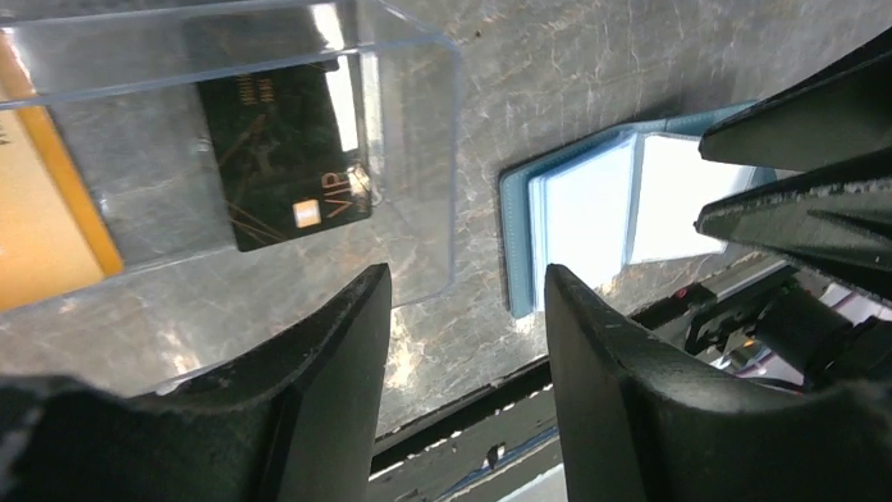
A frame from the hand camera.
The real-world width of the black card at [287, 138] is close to 2.1 inches.
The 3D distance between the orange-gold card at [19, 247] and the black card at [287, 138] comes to 3.6 inches.
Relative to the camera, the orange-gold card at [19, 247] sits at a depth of 7.0 inches.
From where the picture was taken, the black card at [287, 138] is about 7.9 inches away.
